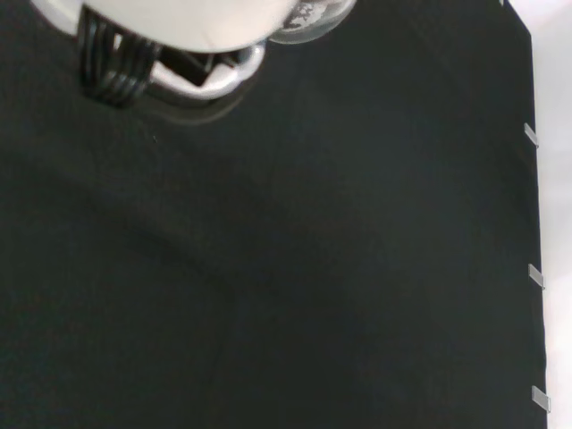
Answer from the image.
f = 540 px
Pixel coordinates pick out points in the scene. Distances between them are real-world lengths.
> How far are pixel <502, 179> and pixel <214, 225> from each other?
0.512 m.
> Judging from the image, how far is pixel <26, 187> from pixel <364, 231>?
0.295 m.
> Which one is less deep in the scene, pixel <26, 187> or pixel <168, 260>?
Pixel <26, 187>.
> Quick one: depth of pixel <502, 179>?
0.753 m.
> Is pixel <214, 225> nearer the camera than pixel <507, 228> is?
Yes.
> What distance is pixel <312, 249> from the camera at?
0.445 m.
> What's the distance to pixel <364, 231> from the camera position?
0.501 m.
